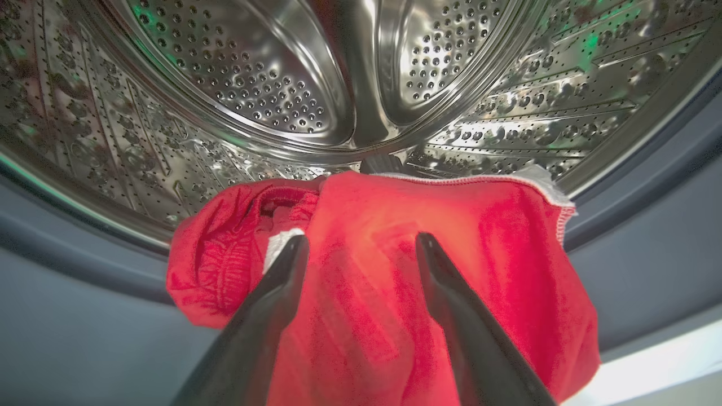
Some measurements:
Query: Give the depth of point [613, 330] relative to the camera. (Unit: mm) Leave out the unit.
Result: 139
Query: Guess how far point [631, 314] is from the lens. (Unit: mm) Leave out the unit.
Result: 136
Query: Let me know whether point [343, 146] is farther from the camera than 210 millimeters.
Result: Yes.
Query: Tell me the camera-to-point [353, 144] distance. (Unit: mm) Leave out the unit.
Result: 400
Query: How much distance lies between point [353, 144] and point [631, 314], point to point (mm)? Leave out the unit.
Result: 340
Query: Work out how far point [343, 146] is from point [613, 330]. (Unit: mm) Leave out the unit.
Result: 342
